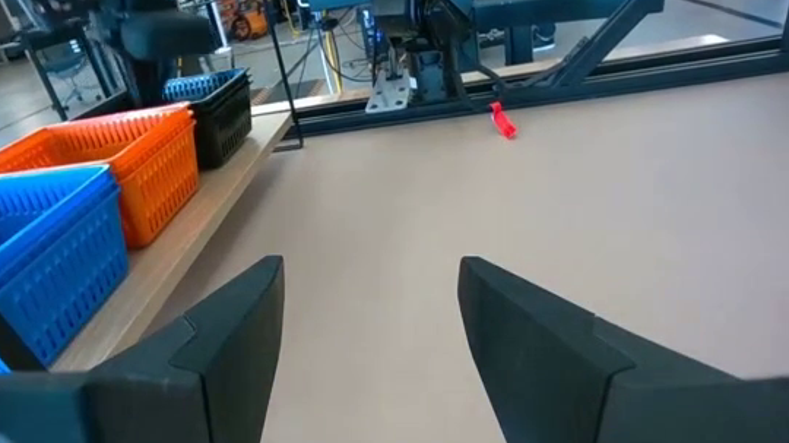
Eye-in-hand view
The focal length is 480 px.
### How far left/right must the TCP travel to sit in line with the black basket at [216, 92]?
left 4.6 inches

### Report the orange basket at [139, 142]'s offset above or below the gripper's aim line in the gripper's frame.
down 1.0 inches

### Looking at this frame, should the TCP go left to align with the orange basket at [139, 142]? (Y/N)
Y

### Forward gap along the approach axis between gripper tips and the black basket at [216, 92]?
14.0 inches

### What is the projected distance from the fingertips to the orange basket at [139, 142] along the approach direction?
9.1 inches

